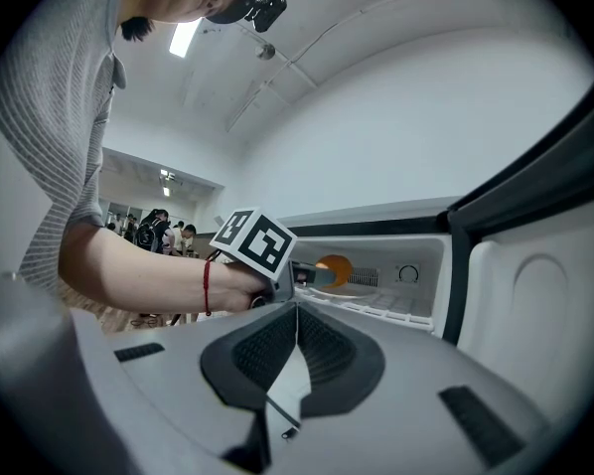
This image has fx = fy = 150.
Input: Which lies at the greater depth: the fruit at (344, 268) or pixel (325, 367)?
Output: the fruit at (344, 268)
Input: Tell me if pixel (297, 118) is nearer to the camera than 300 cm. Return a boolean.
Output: true
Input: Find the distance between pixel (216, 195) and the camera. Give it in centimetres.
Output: approximately 246.9 cm
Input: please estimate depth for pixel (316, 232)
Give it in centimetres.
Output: approximately 27.1 cm
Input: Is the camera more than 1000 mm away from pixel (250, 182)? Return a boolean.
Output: true
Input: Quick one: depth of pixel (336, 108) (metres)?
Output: approximately 1.058 m
